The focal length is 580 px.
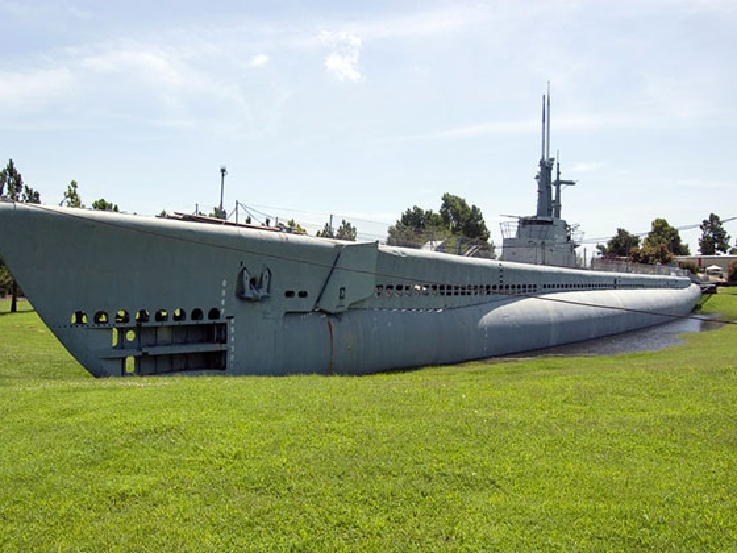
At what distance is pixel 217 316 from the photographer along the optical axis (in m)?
11.6

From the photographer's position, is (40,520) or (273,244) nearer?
(40,520)

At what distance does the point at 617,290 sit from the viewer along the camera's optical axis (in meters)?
30.1

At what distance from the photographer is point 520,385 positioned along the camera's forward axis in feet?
30.8

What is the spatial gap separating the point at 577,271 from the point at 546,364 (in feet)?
43.0

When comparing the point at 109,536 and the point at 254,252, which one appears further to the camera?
the point at 254,252

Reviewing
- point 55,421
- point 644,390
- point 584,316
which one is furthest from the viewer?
point 584,316

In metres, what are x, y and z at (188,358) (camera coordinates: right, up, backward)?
(-3.55, -1.63, -11.49)

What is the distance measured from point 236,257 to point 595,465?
830cm

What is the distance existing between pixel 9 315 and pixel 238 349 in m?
24.6

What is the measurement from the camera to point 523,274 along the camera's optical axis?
22.1m

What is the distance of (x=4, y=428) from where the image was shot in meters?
6.21

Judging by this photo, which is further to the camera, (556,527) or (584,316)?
(584,316)

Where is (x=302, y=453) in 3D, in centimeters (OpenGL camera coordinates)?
(-63, -168, -553)

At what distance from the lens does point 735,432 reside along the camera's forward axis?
21.4 ft

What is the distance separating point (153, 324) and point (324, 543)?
7531 mm

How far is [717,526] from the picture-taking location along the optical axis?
4.43 m

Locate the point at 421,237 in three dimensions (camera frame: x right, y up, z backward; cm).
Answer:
(164, 120, -1810)

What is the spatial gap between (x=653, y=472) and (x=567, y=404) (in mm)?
2410

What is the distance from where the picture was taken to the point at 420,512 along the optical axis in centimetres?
457

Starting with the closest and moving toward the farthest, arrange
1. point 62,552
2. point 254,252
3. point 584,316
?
point 62,552 → point 254,252 → point 584,316

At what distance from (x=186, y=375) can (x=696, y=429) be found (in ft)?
27.4

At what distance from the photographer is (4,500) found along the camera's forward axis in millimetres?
4619
